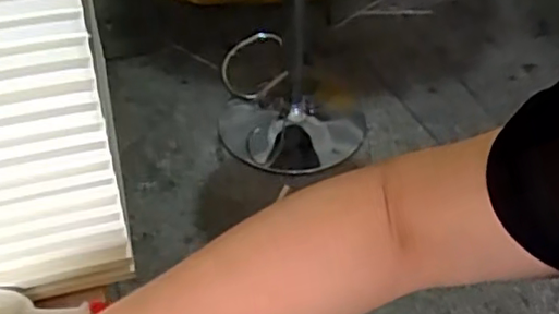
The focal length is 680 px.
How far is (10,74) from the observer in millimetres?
350

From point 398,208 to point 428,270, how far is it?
4.2 cm

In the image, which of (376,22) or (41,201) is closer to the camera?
(41,201)

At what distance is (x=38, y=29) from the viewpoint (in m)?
0.339

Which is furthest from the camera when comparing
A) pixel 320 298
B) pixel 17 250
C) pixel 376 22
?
pixel 376 22

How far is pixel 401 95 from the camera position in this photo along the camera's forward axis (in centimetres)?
196.8

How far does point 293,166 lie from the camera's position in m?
1.702

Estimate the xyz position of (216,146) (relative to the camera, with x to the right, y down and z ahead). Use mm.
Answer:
(-162, -27, 1758)

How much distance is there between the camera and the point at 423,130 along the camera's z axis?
1769 millimetres

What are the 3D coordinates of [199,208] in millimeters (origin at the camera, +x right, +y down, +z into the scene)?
(-186, 121, 1617)

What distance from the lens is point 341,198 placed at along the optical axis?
1.245 feet

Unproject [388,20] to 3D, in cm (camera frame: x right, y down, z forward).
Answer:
(35.2, -44.1, 218.3)

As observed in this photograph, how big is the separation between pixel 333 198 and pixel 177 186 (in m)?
1.296

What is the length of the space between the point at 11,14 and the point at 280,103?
1512mm

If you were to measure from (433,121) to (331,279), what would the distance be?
147.9 centimetres

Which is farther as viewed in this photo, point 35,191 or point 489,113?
point 489,113

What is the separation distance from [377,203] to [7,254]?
22.9 cm

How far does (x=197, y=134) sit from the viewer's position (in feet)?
5.788

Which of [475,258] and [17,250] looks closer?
[475,258]

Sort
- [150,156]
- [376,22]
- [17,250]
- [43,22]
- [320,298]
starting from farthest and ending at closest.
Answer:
1. [376,22]
2. [150,156]
3. [17,250]
4. [320,298]
5. [43,22]

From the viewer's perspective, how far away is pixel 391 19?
7.173ft

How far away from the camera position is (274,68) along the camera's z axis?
1766 mm

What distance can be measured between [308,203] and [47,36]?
16.2 centimetres
